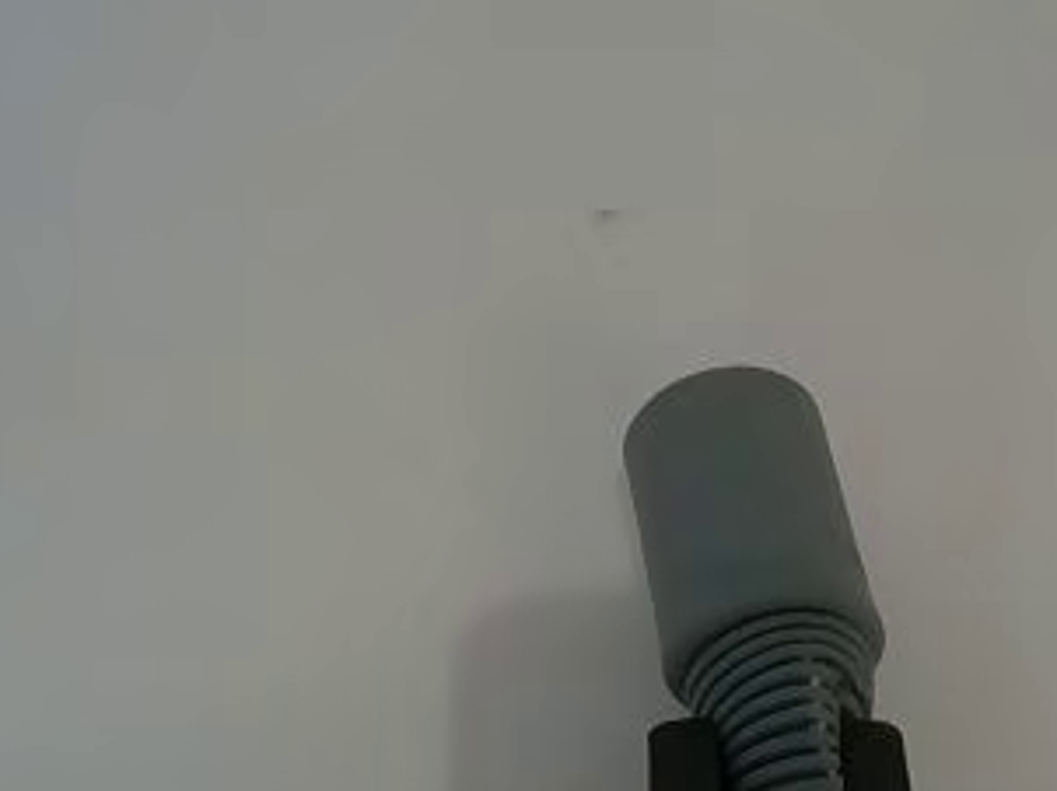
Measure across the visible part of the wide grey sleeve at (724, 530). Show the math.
Real size ≈ 2.7 cm
Edge pixels: (642, 546), (845, 507)
Size in pixels = √((845 − 642)² + (546 − 507)²) = 207 px
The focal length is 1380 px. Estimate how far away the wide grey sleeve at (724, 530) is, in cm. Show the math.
Depth = focal length × real size ÷ size in pixels = 1380 × 2.7 ÷ 207 = 18.0 cm
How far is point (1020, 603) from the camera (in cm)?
18.7
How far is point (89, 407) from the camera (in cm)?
20.6
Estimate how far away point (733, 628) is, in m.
0.171
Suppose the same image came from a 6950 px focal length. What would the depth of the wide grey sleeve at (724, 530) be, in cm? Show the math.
Depth = focal length × real size ÷ size in pixels = 6950 × 2.7 ÷ 207 = 90.7 cm
